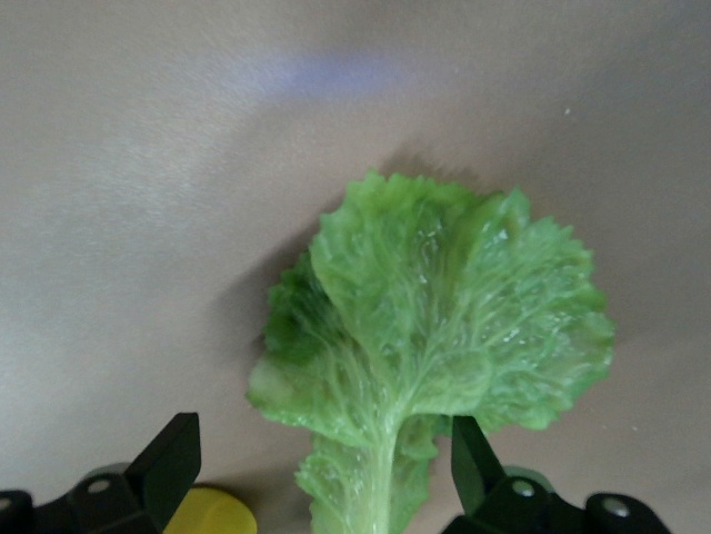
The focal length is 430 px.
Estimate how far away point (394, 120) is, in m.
0.126
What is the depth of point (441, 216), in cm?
13.2
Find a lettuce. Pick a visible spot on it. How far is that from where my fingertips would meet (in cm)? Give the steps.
Where the fingertips would meet: pixel (329, 425), depth ≈ 16.4 cm
Lettuce: pixel (433, 305), depth ≈ 13.5 cm
Forward = object depth - fingertip depth = 13.5 - 16.4 = -2.9 cm
Right of the fingertips ≈ 3.4 cm
Down from the fingertips ≈ -4.8 cm
Distance = √(forward² + right² + down²) = √((-2.9)² + 3.4² + (-4.8)²) = 6.6 cm
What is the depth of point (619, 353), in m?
0.157
